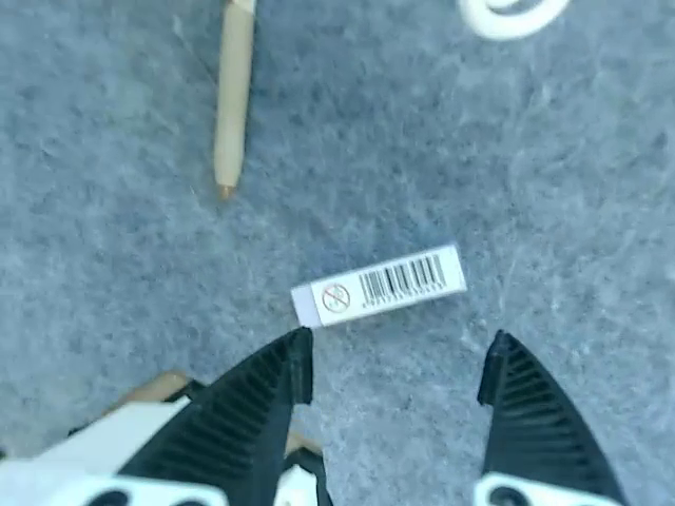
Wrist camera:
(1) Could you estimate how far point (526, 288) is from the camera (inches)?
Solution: Somewhere near 6.4 in.
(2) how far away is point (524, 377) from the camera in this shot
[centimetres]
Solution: That's 10.5 cm.
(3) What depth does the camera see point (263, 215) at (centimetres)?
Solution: It's roughly 18.6 cm from the lens.
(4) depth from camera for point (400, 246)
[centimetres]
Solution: Roughly 17.3 cm.
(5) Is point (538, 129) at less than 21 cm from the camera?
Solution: yes
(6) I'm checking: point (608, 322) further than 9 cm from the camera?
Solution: yes
